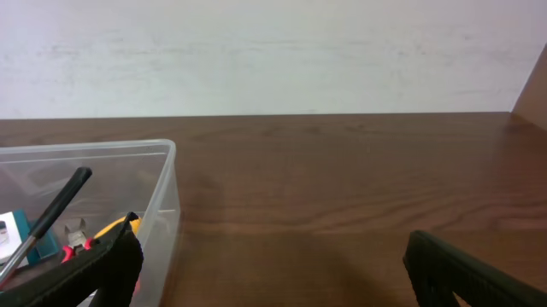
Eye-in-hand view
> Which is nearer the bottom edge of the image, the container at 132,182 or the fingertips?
the fingertips
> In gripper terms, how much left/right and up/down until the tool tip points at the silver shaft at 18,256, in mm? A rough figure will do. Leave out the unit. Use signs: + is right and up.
[-244, -130]
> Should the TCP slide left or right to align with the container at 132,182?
left
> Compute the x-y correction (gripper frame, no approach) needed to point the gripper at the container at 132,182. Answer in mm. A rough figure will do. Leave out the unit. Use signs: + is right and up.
[-169, -101]
